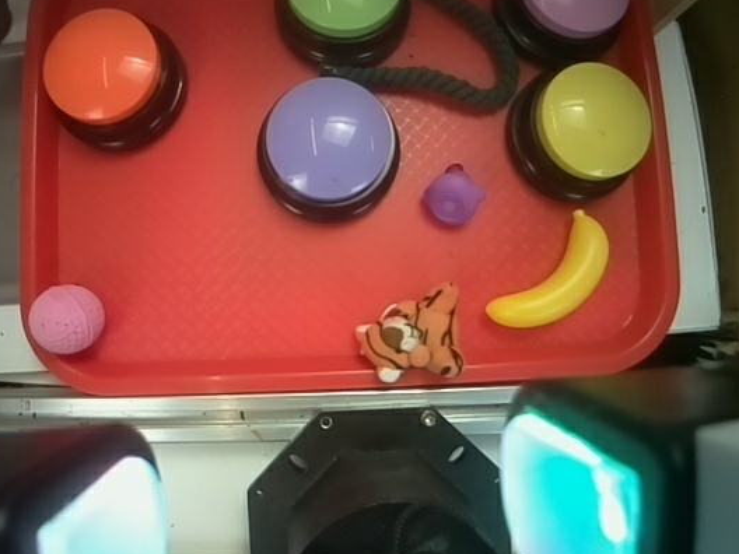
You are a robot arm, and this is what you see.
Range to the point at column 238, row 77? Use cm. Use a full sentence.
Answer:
By my estimate, the point at column 238, row 77 is 28.9 cm from the camera.
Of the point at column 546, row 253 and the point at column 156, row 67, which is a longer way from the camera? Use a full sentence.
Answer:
Looking at the point at column 546, row 253 and the point at column 156, row 67, the one further back is the point at column 546, row 253.
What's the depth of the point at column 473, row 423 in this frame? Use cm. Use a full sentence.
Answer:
From where the picture was taken, the point at column 473, row 423 is about 28.4 cm away.
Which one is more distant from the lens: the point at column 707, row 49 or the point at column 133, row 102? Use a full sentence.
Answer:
As for the point at column 707, row 49 and the point at column 133, row 102, the farther away is the point at column 707, row 49.
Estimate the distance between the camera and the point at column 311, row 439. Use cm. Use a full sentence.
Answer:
Looking through the camera, the point at column 311, row 439 is about 26.8 cm away.
